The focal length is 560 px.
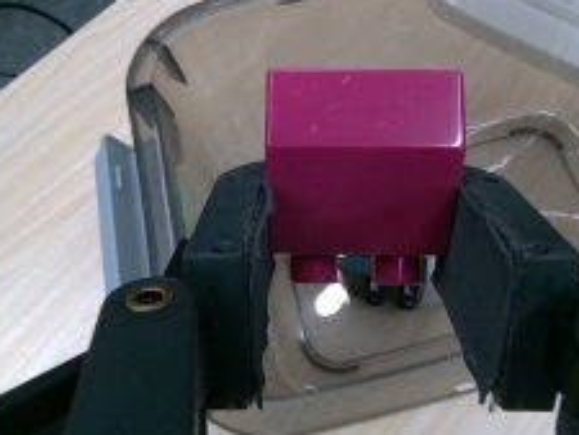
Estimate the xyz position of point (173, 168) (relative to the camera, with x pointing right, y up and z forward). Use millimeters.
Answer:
(-43, 18, 209)

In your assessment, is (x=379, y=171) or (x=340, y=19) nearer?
(x=379, y=171)

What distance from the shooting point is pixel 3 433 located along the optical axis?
6.4 centimetres

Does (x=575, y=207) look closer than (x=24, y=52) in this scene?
Yes

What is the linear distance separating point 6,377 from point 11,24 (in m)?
1.211

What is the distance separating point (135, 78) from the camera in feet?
0.690

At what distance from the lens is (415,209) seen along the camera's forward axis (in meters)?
0.096

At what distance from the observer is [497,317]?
77 mm

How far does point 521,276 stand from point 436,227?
0.027 metres

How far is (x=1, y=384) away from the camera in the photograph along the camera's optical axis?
305mm

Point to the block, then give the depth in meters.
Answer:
(364, 166), 0.093 meters

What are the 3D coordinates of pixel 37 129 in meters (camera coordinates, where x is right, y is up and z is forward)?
(-0.165, 0.058, 0.369)

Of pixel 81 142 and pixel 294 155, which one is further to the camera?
pixel 81 142

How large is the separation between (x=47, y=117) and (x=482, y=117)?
0.916 feet

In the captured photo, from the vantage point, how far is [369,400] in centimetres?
15.4

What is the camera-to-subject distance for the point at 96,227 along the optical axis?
13.16 inches

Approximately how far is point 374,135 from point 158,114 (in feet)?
0.440

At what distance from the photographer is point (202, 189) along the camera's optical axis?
240 millimetres
